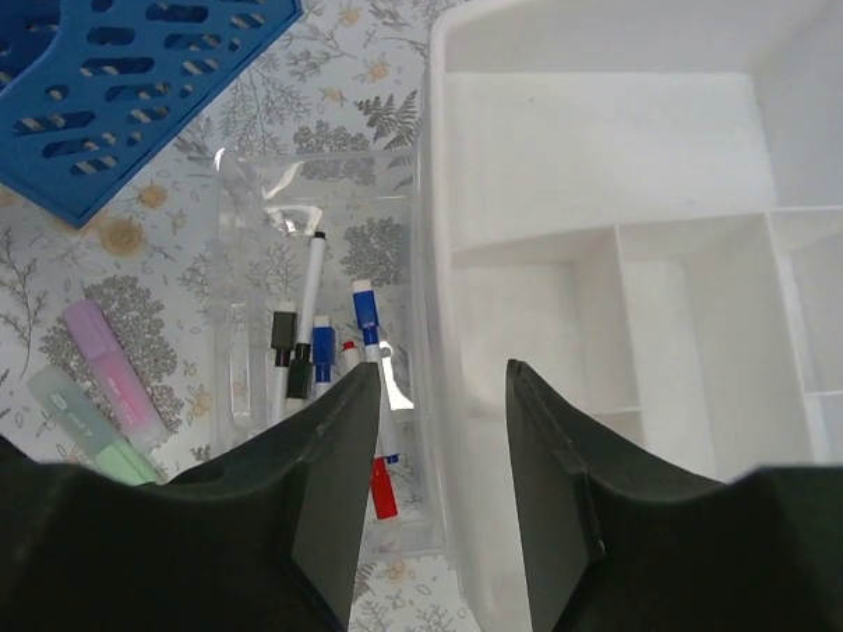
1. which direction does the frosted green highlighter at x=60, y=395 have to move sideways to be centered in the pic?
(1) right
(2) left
1
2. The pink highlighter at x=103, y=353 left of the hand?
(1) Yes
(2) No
1
